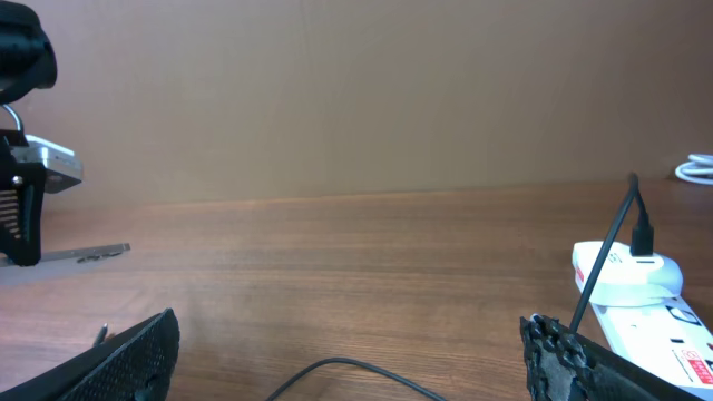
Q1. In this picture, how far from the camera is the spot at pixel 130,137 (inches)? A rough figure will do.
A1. Looks like 28 in.

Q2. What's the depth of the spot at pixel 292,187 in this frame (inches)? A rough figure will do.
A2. 27 in, roughly.

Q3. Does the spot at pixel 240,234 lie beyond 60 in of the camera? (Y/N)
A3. N

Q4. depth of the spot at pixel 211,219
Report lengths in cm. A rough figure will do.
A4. The depth is 66 cm.

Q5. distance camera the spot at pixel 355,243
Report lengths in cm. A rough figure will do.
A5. The depth is 51 cm.

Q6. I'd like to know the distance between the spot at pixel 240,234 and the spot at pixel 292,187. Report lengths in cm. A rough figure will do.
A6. It's about 14 cm.

